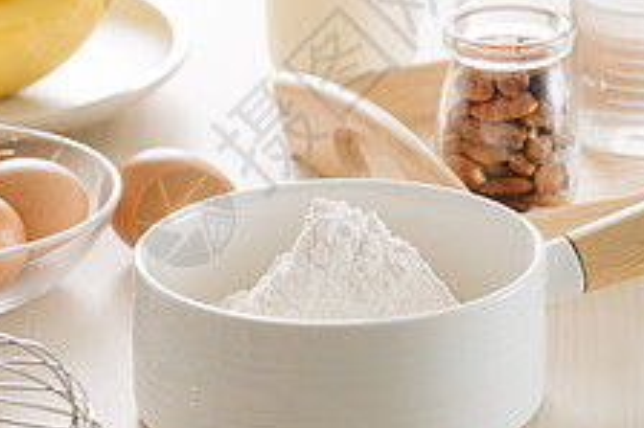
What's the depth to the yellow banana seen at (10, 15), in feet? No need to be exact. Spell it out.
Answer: Five feet
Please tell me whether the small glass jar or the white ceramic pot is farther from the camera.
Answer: The small glass jar
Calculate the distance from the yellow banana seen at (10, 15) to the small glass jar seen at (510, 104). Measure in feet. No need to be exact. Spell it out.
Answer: One foot
